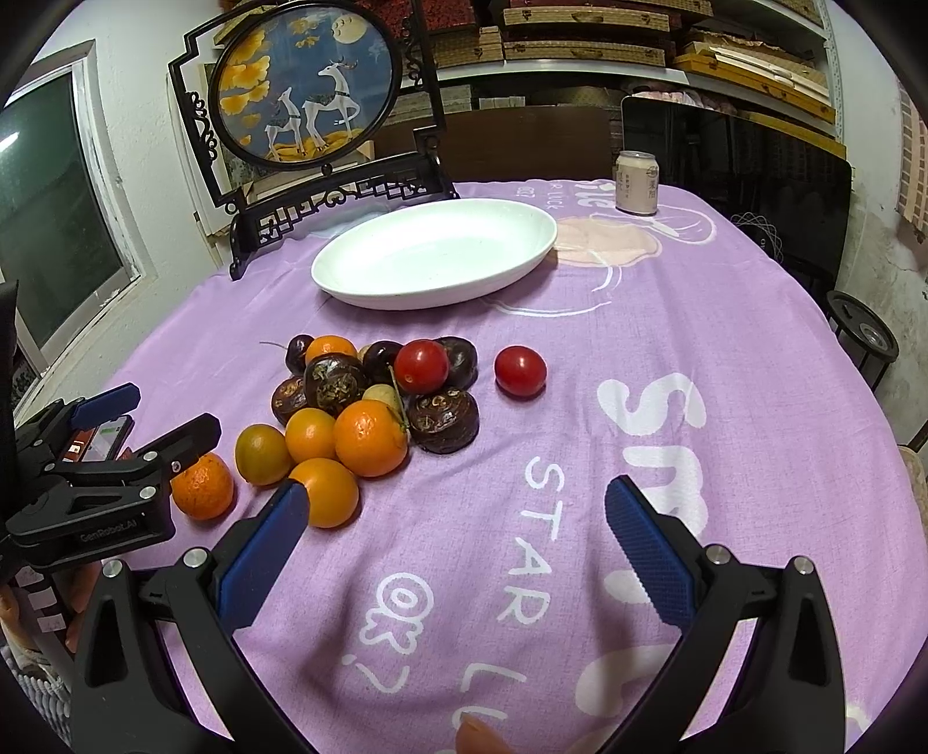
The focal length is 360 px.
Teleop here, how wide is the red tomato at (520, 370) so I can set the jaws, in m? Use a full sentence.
To fit around the red tomato at (520, 370), the fingers should spread 0.031m.
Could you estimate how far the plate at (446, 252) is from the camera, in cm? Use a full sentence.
The distance from the camera to the plate at (446, 252) is 37.7cm.
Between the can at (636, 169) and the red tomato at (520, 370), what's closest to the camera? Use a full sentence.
Checking the can at (636, 169) against the red tomato at (520, 370), the one with less depth is the red tomato.
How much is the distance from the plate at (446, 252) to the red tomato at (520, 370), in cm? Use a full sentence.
The plate at (446, 252) and the red tomato at (520, 370) sit about 22.4cm from each other.
